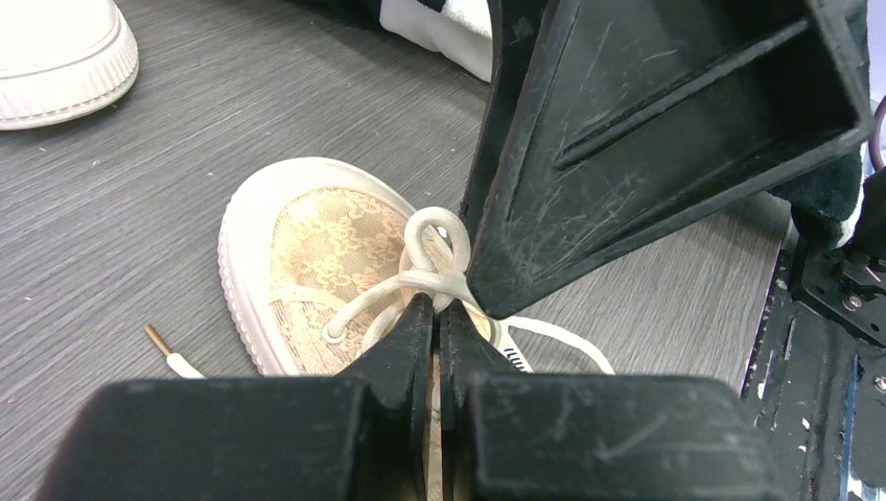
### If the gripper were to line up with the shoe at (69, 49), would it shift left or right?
My answer: left.

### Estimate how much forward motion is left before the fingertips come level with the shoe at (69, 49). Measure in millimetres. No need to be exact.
125 millimetres or so.

